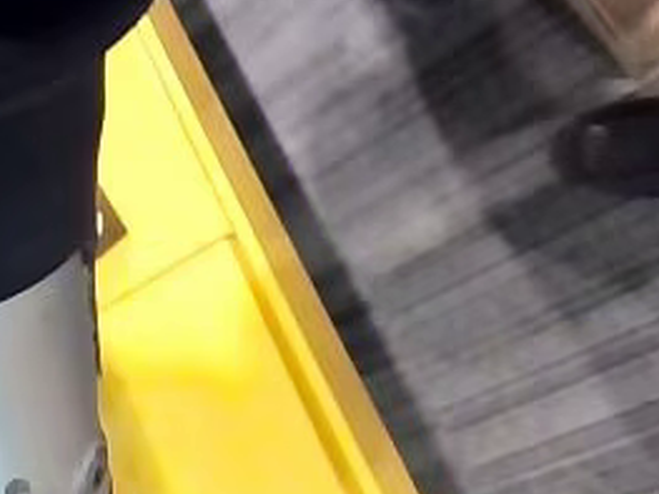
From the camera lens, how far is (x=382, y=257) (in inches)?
26.00

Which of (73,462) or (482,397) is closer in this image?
(73,462)

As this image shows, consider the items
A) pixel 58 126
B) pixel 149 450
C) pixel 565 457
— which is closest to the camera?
pixel 58 126

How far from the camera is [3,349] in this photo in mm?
57

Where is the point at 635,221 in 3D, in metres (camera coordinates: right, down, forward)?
(0.215, -0.021, 0.593)

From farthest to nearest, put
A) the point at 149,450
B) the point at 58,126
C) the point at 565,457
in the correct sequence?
the point at 565,457
the point at 149,450
the point at 58,126

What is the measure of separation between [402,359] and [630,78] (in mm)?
277

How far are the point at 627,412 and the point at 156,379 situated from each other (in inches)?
13.66

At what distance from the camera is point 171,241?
18.84 inches

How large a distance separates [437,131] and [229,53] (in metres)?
0.21

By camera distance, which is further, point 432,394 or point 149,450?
point 432,394

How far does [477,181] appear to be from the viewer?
63.4 cm

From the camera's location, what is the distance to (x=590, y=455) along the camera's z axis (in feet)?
2.06

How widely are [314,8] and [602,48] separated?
0.762 feet

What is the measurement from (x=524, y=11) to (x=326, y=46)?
0.532ft

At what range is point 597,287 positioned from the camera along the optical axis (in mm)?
606

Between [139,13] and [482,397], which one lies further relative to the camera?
[482,397]

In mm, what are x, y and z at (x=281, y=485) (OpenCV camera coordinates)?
(-29, 135, 459)

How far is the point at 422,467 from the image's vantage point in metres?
0.67

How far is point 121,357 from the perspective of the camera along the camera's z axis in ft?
1.59

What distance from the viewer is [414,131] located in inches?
25.52

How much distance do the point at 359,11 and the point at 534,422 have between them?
356 millimetres

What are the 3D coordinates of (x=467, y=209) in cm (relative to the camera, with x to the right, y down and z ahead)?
(10.8, -3.2, 63.8)
